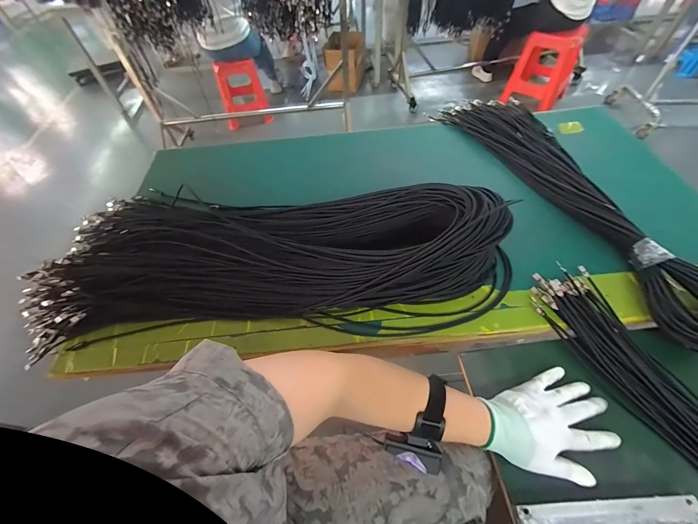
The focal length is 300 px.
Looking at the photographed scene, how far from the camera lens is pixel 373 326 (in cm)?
48.2

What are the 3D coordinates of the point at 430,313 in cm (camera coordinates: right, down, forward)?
(13.4, 8.4, 49.1)

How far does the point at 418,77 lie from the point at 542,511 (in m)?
2.762

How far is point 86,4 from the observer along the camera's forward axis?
4.808 feet

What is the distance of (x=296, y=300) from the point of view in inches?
19.32

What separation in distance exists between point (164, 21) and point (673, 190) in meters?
2.153

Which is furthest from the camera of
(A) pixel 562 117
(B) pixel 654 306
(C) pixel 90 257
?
(A) pixel 562 117

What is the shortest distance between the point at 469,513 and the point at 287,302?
369 millimetres

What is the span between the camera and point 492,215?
17.20 inches

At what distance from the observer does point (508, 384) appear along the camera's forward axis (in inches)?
17.00

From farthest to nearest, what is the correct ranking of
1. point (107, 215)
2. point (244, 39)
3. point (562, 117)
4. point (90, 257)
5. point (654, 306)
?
point (244, 39) > point (562, 117) > point (107, 215) > point (90, 257) > point (654, 306)

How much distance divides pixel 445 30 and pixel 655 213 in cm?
194.4

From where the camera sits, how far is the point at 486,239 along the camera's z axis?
440mm

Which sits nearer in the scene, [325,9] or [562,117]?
[562,117]

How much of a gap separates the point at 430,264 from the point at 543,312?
0.661 feet

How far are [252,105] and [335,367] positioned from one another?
249.1 centimetres

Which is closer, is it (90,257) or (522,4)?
(90,257)

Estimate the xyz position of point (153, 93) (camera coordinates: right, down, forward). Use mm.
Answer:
(-1302, -1122, 1990)

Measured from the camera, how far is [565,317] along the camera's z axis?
0.464 m

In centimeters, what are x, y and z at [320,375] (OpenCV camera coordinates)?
(-3.2, 12.9, 34.2)

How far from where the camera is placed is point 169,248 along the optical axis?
20.84 inches

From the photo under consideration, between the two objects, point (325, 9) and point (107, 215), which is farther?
point (325, 9)

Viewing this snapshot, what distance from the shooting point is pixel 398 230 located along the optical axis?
534 millimetres
